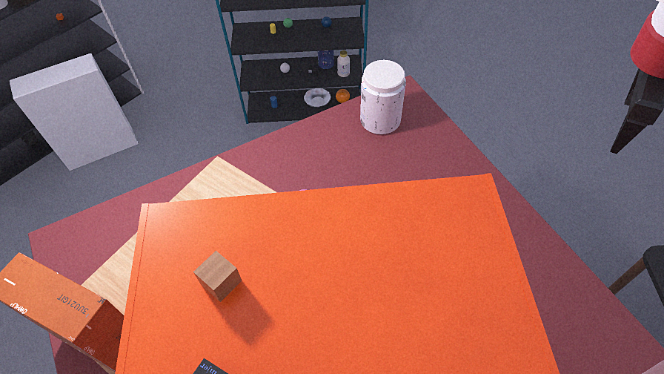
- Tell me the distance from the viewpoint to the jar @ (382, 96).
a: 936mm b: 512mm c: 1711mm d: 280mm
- a
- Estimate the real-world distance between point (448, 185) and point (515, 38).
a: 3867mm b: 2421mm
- b
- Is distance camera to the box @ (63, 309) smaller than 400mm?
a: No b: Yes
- a
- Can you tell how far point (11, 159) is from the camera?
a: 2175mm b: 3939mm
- a
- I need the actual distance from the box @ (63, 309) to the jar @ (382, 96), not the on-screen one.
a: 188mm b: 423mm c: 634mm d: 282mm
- c
